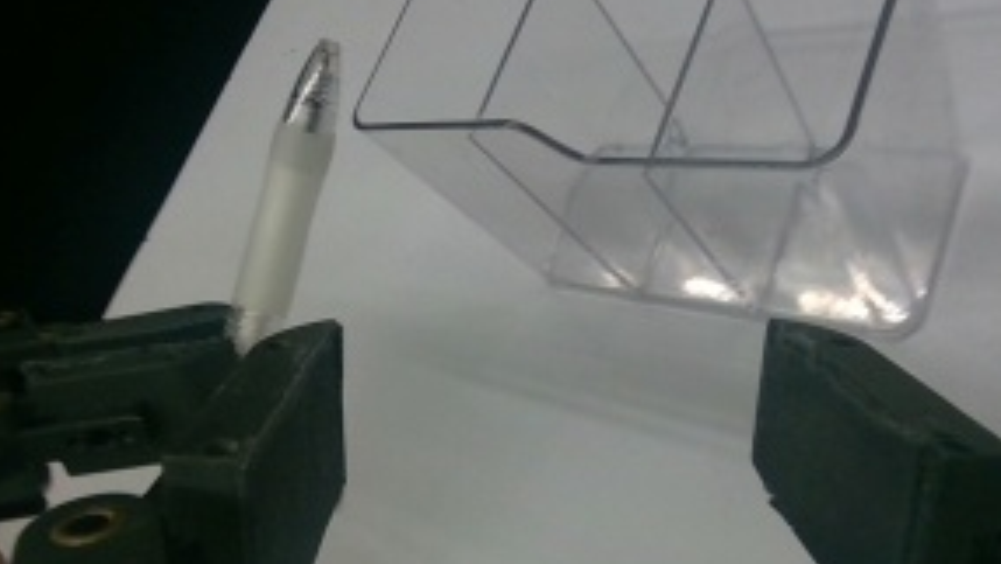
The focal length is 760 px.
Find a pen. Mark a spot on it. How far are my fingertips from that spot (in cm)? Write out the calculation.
Where the fingertips would meet: pixel (545, 372), depth: about 11.2 cm
Pen: pixel (285, 197), depth: about 14.1 cm
Forward = object depth - fingertip depth = 14.1 - 11.2 = 2.9 cm
Right of the fingertips: about -4.6 cm
Down from the fingertips: about -3.1 cm
Distance = sqrt(forward^2 + right^2 + down^2) = sqrt(2.9^2 + (-4.6)^2 + (-3.1)^2) = 6.3 cm
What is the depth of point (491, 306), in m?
0.29
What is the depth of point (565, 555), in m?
0.23
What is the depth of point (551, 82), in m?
0.20
